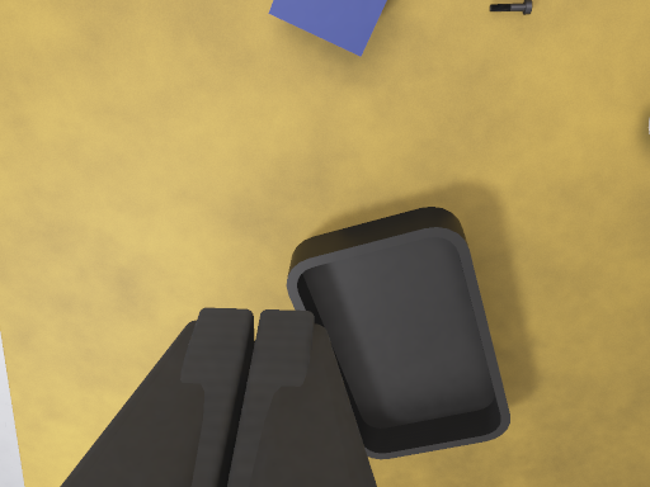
The distance from the camera to the bolt at (513, 6) is 305 millimeters.
In camera coordinates, the point at (493, 337) has a depth of 418 millimeters.
As far as I can tell, the tray at (405, 331) is 416 millimeters from the camera.
For the point at (239, 299) versus the point at (331, 51), closer to the camera is the point at (331, 51).
A string stretched from the bolt at (513, 6) to the point at (239, 299) would measure 252 millimeters.
